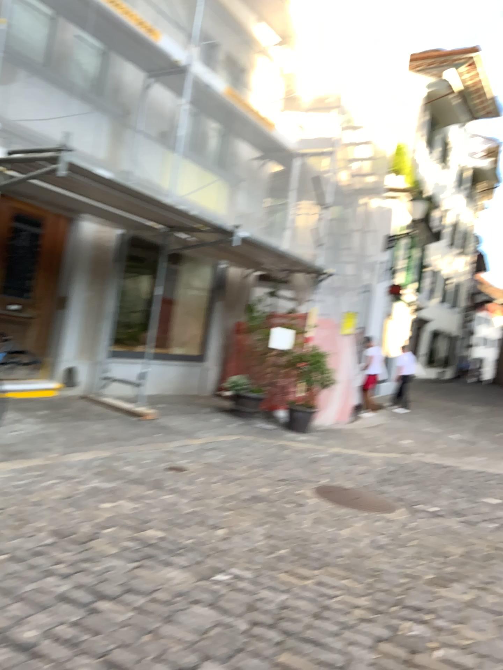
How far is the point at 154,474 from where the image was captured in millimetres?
4562

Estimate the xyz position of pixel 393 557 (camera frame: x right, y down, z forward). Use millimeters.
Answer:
(879, 1420, 3451)

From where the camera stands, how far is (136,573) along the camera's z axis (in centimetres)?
281

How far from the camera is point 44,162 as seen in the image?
445 centimetres

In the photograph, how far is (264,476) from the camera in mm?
4961

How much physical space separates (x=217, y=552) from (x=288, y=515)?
92 centimetres

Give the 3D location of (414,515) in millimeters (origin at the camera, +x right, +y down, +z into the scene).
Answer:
(1258, 1448, 4305)

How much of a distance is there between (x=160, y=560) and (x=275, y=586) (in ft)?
2.06

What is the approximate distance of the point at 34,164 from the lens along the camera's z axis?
439 centimetres

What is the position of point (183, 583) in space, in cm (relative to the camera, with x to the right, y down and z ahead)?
(-33, 127, 277)

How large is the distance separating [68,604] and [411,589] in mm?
1787

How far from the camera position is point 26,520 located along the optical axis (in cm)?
329

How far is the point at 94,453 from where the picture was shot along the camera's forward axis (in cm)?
490

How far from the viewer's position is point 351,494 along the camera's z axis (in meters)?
4.70

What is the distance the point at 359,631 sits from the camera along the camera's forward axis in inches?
100
